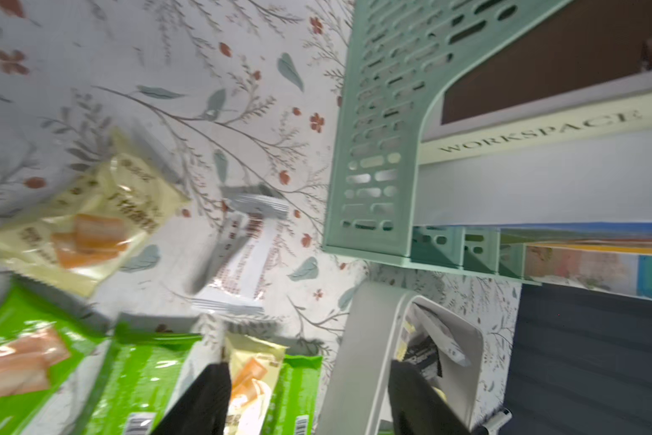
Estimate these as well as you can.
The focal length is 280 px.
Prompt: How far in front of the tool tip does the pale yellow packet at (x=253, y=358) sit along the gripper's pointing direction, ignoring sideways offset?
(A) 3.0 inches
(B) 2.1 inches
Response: (A)

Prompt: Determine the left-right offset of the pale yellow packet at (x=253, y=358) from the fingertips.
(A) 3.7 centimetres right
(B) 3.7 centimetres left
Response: (B)

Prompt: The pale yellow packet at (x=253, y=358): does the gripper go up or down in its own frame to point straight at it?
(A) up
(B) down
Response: (B)

